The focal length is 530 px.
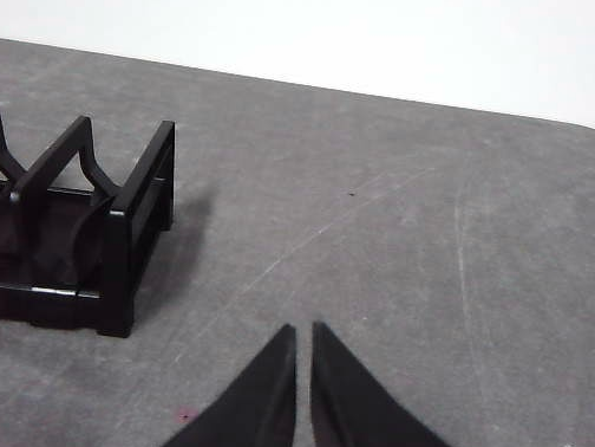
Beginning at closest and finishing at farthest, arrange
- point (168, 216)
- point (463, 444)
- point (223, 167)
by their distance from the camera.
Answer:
point (463, 444), point (168, 216), point (223, 167)

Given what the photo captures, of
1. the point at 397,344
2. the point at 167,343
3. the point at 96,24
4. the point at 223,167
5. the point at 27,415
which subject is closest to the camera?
the point at 27,415

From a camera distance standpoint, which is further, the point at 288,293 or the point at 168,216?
the point at 168,216

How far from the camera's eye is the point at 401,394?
286 millimetres

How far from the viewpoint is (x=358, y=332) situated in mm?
321

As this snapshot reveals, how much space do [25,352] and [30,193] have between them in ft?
0.27

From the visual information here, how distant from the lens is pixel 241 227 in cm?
39.9

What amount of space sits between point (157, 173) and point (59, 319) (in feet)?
0.33

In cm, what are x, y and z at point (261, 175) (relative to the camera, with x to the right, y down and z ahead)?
(-3.2, -4.3, 47.6)

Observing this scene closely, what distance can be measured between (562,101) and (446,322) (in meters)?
0.52

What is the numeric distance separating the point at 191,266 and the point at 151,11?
459 mm

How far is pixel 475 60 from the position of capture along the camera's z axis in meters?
0.70

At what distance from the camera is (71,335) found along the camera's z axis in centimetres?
28.8

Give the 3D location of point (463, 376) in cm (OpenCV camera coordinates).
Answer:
(9.4, 8.7, 30.3)

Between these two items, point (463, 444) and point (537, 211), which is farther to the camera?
point (537, 211)

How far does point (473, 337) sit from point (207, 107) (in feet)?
1.30

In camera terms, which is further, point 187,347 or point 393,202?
point 393,202

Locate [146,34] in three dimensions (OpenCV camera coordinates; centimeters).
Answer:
(-19.6, -24.6, 69.5)

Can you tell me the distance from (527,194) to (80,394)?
1.440 ft

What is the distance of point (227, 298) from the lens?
0.33 meters

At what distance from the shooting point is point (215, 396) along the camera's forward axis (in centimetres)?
26.7

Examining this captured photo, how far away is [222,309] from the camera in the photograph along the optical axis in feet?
1.05

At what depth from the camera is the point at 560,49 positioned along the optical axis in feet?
2.26
